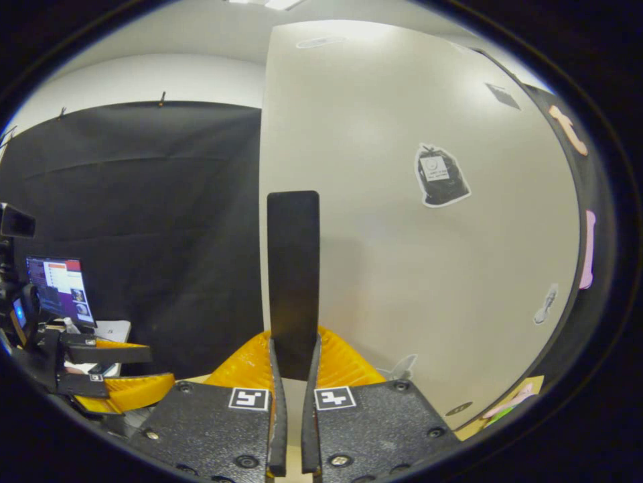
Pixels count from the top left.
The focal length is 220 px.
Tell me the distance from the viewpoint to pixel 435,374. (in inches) The distance from the camera to pixel 435,374 is 4 inches.
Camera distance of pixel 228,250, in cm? The depth of pixel 228,250 is 92 centimetres.
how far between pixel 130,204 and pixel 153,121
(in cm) Pixel 130,204 and pixel 153,121 are 53 centimetres apart.
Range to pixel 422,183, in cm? The camera is separated from pixel 422,183 by 12 centimetres.
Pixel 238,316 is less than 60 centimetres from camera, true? No.
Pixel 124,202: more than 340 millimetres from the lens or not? Yes.
